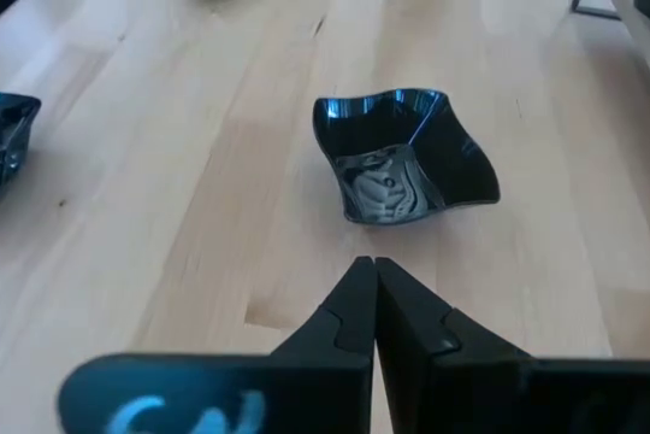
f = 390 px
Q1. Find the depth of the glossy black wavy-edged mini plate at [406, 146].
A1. ~24.8 centimetres

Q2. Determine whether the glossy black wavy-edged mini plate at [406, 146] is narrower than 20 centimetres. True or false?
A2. True

